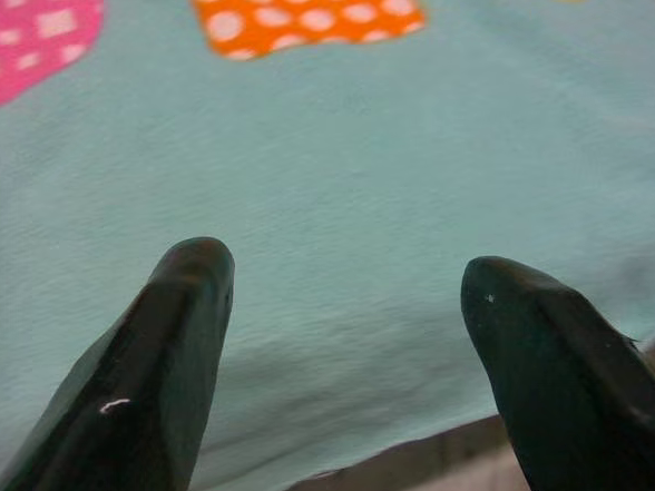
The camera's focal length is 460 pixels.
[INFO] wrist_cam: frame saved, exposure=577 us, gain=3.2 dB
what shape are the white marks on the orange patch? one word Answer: Round
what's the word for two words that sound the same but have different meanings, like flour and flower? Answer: Homophones
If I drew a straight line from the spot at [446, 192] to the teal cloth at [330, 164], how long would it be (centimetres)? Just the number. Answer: 5.3
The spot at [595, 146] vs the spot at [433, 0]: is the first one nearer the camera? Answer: Yes.
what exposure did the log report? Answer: The log reported an exposure of 577 us.
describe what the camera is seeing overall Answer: Two dark gripper fingers reach in from the bottom corners over a pale teal cloth. Bright pink and orange patterned areas show along the top of the cloth, and a brownish surface is visible past its lower edge.
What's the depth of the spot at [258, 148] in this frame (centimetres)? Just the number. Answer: 19.9
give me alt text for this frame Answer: An open two-finger gripper above a light fabric with colorful patterned patches.
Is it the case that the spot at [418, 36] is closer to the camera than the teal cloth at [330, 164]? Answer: No.
